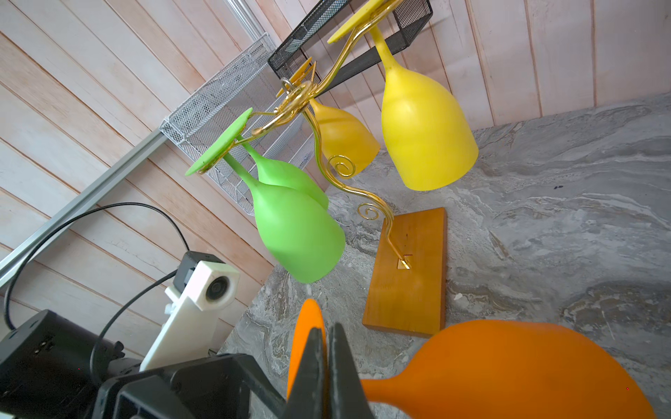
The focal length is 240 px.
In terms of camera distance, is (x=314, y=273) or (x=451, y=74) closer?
(x=314, y=273)

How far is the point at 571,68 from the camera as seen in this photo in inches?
15.90

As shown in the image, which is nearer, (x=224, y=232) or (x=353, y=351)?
(x=353, y=351)

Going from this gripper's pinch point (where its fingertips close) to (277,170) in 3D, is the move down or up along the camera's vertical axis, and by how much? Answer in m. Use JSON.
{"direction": "up", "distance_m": 0.097}

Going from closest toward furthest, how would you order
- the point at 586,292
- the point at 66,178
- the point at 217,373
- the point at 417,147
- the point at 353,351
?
the point at 217,373, the point at 417,147, the point at 586,292, the point at 353,351, the point at 66,178

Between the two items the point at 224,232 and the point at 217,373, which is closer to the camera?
the point at 217,373

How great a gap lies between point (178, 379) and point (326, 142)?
31.5 centimetres

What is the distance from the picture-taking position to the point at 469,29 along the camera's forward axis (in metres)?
0.45

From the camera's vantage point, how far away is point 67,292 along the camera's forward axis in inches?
19.50

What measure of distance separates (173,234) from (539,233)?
74.4cm

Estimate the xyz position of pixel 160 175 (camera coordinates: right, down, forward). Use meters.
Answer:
(-0.403, -0.073, 0.585)

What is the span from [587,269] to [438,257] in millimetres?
161

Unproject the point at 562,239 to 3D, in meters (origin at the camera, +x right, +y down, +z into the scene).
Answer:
(0.317, 0.040, 0.307)

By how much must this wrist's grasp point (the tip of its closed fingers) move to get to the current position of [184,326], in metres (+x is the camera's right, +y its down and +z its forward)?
(-0.103, 0.033, 0.079)

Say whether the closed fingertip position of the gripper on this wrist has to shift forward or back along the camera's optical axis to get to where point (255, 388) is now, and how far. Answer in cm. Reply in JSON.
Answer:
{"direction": "forward", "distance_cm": 8.9}

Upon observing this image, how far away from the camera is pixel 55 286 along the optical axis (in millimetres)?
484

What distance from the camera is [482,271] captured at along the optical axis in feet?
1.12

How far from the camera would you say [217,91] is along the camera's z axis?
1.857 feet

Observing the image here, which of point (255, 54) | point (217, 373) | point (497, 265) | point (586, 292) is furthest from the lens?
point (255, 54)

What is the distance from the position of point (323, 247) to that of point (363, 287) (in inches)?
9.36

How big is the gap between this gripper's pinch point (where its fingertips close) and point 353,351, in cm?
34.3

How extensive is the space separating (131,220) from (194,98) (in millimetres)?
305

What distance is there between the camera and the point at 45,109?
1.532 feet

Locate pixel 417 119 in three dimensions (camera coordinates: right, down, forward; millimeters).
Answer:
(89, -75, 217)

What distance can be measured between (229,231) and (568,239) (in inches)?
27.82

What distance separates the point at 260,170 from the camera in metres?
0.33

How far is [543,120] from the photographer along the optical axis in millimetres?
444
